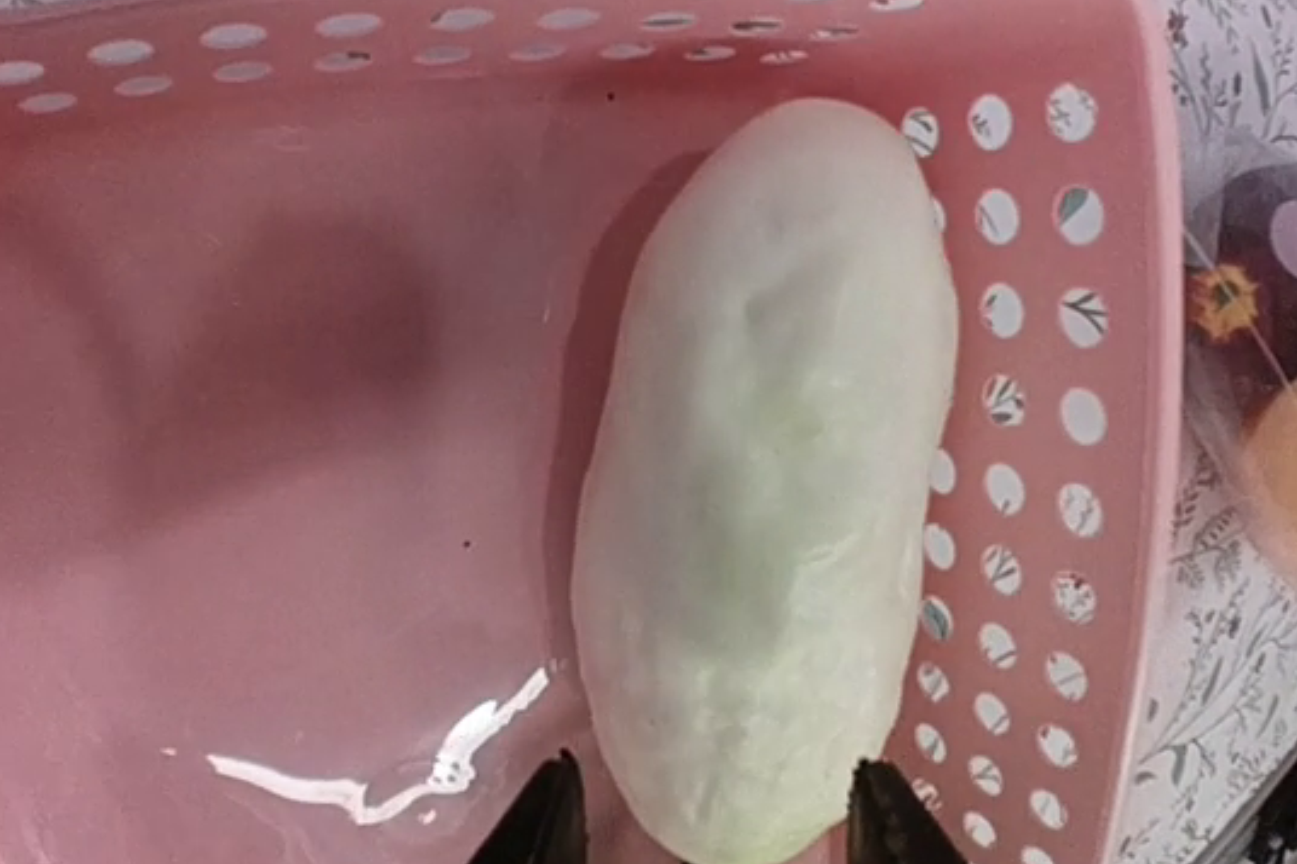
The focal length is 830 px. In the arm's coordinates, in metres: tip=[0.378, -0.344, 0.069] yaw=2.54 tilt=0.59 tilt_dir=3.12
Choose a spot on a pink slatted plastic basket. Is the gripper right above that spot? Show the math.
Pink slatted plastic basket: pixel (294, 240)
Where the gripper would land: (628, 700)
Error right in the picture ≈ -0.041 m
Error up in the picture ≈ 0.071 m
Picture right, in the arm's axes = (cos(yaw), sin(yaw)) = (cos(2.54), sin(2.54)) = (-0.824, 0.566)
Picture up, in the arm's axes = (-sin(yaw), cos(yaw)) = (-0.566, -0.824)
Move = error right * picture right + error up * picture up = -0.041 * (-0.824, 0.566) + 0.071 * (-0.566, -0.824) = (-0.006, -0.082) m
Goal = tip + move = (0.378, -0.344) + (-0.006, -0.082) = (0.372, -0.426) m
Distance to move = sqrt((-0.006)^2 + (-0.082)^2) = 0.082 m
Lined up (within 0.02 m)? 0.082 >= 0.02, so no
